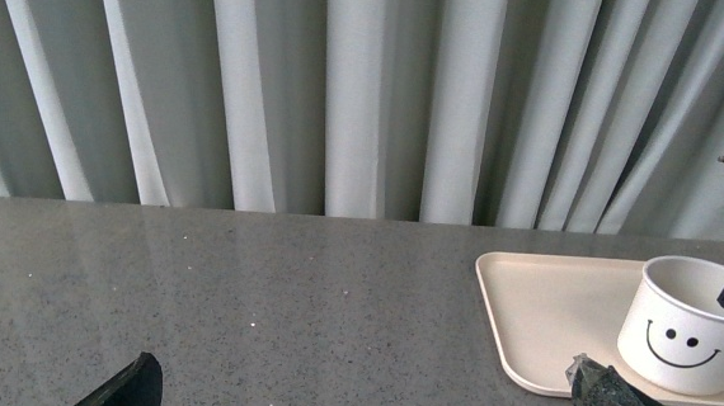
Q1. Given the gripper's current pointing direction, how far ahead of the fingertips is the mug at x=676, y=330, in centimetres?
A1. Approx. 24 centimetres.

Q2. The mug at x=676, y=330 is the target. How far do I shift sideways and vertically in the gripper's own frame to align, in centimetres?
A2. 27 centimetres to the right, then 17 centimetres down.

